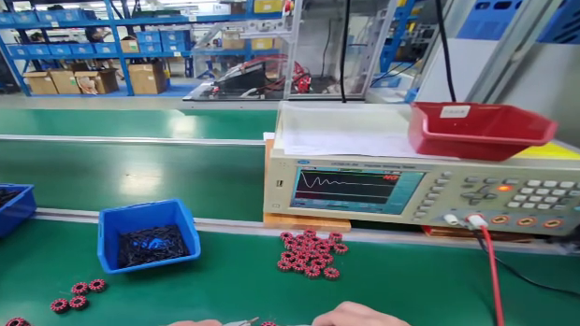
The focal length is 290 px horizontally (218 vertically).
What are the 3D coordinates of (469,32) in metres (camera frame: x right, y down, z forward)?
(0.439, -0.434, 0.986)

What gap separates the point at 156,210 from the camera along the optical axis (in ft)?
1.321

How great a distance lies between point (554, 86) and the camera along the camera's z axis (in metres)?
0.697

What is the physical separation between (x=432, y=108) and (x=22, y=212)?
679 mm

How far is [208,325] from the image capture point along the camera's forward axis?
0.231 meters

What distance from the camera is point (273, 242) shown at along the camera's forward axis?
42.6 centimetres

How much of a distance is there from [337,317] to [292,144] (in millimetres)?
288

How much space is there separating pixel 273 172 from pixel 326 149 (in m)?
0.082

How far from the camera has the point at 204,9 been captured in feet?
19.924

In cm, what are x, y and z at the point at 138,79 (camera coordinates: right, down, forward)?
(-217.3, -161.1, 411.8)

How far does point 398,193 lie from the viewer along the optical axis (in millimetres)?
445

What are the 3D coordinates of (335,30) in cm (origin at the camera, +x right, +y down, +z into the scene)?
(18.8, -84.0, 168.3)

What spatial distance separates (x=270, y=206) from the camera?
45.2 centimetres

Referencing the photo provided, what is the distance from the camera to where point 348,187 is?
0.442 m

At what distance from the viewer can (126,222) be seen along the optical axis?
37.8cm
